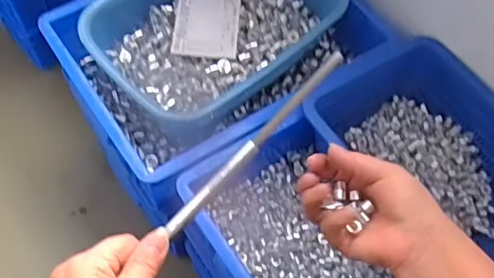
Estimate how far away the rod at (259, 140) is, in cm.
39.5
